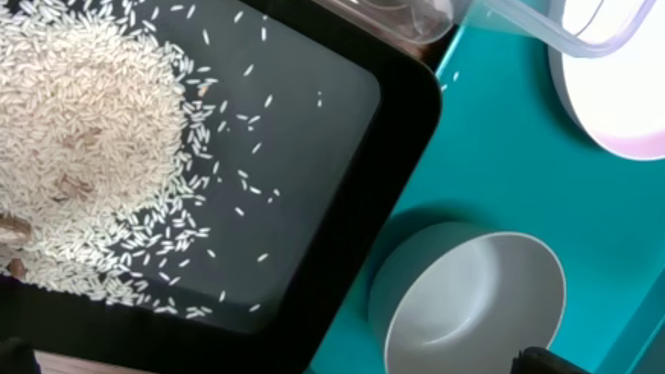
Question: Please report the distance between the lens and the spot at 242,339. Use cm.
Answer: 28.6 centimeters

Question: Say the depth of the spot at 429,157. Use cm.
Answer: 30.0 centimeters

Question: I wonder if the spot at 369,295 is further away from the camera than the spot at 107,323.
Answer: yep

